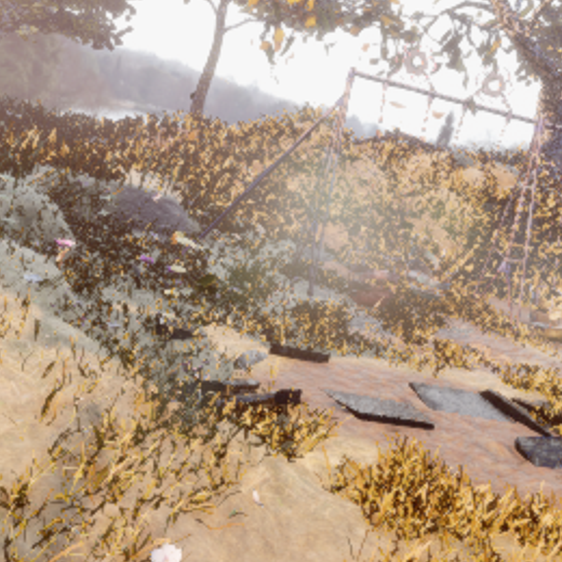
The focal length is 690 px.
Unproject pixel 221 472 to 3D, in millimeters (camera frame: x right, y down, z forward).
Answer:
(-584, 1897, 7879)

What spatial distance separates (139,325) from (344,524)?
6.58 meters

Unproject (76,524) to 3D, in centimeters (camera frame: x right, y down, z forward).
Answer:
(-163, 189, 632)

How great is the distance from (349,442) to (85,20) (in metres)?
45.2

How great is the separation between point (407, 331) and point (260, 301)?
3506mm

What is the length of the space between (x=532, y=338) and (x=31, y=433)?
16.1m

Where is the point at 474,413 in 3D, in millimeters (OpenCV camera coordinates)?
(3485, 2233, 12837)

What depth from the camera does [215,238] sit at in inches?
893

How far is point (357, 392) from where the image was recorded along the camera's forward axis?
12.6 meters

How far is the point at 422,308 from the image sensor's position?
2108 centimetres

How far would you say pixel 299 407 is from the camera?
10.9m

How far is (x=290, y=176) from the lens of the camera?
32.3m

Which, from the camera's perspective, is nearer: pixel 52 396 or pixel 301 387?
pixel 52 396

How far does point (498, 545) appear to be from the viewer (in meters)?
8.25

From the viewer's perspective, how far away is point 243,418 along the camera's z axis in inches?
366

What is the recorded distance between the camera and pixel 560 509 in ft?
32.0

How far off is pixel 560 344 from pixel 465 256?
5.35m

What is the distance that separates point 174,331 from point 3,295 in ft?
11.9

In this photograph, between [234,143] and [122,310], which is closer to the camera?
[122,310]

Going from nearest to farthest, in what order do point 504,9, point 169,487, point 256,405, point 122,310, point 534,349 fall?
point 169,487 < point 256,405 < point 122,310 < point 534,349 < point 504,9

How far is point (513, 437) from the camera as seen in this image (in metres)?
12.2

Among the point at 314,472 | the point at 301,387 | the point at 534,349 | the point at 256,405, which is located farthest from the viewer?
the point at 534,349
